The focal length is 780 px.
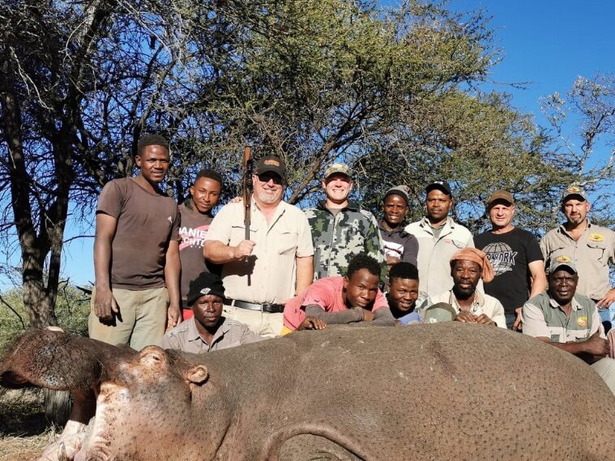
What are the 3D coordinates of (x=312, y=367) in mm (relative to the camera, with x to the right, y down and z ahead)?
(34, 908, 5152)

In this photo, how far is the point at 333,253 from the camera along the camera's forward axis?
7.54 meters

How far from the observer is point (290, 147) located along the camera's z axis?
12.9 metres

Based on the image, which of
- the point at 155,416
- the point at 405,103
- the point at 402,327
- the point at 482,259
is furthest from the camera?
the point at 405,103

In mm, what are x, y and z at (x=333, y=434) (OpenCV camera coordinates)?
(161, 1264, 4792)

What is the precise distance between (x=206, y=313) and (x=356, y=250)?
5.69 ft

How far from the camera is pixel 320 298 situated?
6.63 m

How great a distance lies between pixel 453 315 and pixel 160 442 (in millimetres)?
2957

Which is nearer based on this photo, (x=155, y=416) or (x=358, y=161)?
(x=155, y=416)

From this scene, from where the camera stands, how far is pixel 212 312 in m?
6.42

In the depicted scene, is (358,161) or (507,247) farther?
(358,161)

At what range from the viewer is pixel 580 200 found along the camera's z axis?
798cm

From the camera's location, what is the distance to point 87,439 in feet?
15.0

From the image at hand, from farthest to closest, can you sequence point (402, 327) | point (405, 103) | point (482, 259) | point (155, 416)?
point (405, 103) → point (482, 259) → point (402, 327) → point (155, 416)

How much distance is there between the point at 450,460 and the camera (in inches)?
190

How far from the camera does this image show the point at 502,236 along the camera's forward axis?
798 cm

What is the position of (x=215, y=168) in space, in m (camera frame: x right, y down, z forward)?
(-1.36, -0.93, 11.90)

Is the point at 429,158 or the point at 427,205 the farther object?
the point at 429,158

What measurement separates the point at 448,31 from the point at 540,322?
1119 cm

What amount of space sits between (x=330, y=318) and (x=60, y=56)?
665 cm

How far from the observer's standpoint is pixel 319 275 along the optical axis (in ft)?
24.8

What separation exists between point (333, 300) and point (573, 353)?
2116 millimetres

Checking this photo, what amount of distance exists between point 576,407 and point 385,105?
28.9ft
